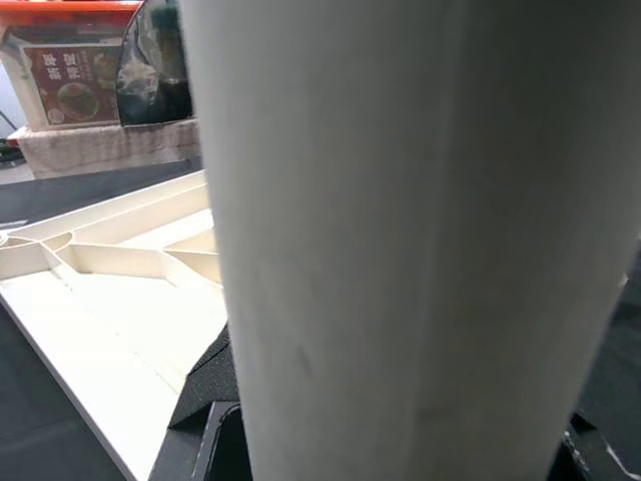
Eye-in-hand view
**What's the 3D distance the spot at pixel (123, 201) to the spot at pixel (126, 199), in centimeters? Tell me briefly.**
Going straight from the spot at pixel (123, 201) to the spot at pixel (126, 199) covers 0.4 centimeters.

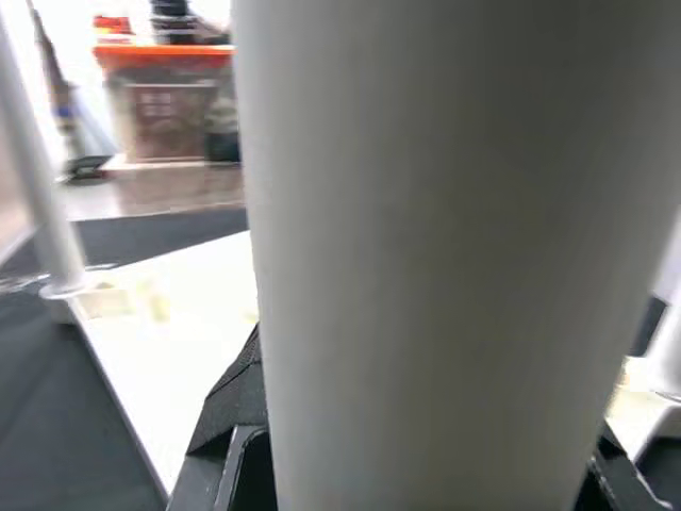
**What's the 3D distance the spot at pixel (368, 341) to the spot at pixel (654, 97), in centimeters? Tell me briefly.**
Going straight from the spot at pixel (368, 341) to the spot at pixel (654, 97) covers 4.0 centimeters.

